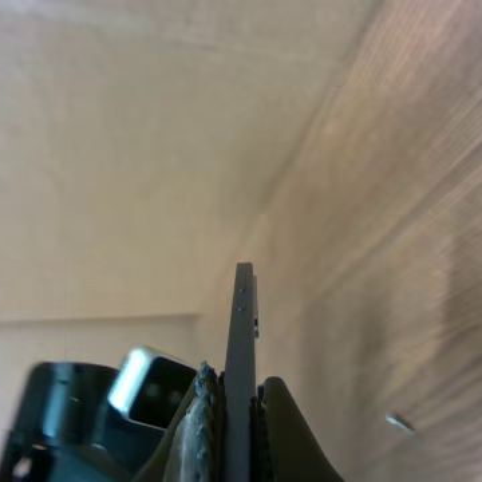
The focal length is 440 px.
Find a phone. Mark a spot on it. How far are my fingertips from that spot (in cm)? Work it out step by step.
Where the fingertips would meet: pixel (252, 398), depth ≈ 9.5 cm
Phone: pixel (154, 379), depth ≈ 26.8 cm
Ahead = object depth - fingertip depth = 26.8 - 9.5 = 17.3 cm
Right of the fingertips ≈ -6.1 cm
Down from the fingertips ≈ 5.2 cm
Total distance = √(ahead² + right² + down²) = √(17.3² + (-6.1)² + 5.2²) = 19.1 cm
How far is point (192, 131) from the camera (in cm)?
45.1
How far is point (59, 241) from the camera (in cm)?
59.9
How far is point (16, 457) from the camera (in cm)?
29.0
